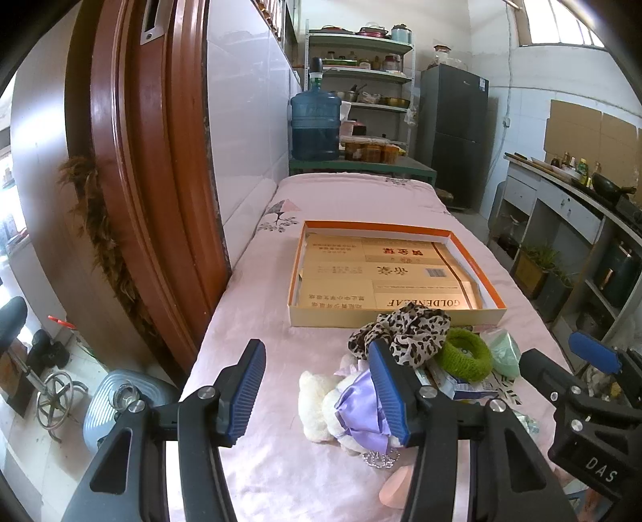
is the plush toy seen at (345,410) nearer to camera compared to the shallow cardboard box seen at (374,272)

yep

is the pink-covered table seen at (249,474) nearer to camera compared to the spot at (380,451)

nope

is the spot at (308,430) nearer to camera compared to the spot at (165,318)

yep

is the spot at (206,390) nearer to camera compared to the spot at (525,339)

yep

is the spot at (184,100) nearer to camera compared to the spot at (143,261)

yep

Estimate the real-world distance between the plush toy seen at (345,410) and the pink-covered table seen at (249,474).

approx. 106mm

Let me check the distance from the shallow cardboard box seen at (374,272) to the spot at (206,390).

approx. 323mm

The spot at (143,261) is how far from the spot at (165,318)?

approx. 112mm

